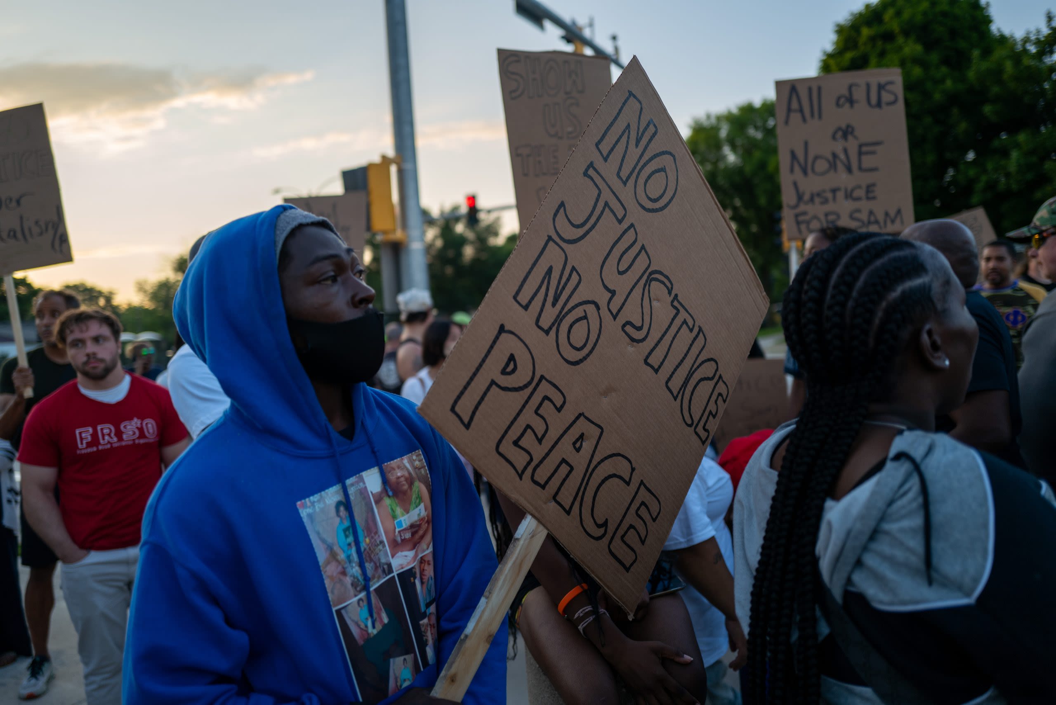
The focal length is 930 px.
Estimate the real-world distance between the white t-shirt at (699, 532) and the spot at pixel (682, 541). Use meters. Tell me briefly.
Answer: Around 0.04 m.
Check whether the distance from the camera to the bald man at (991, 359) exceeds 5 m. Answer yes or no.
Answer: no
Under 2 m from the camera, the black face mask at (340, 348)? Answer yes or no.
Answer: yes
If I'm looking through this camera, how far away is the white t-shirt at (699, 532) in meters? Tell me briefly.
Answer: Around 1.80 m.
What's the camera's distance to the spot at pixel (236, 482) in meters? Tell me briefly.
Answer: Roughly 1.33 m from the viewpoint.
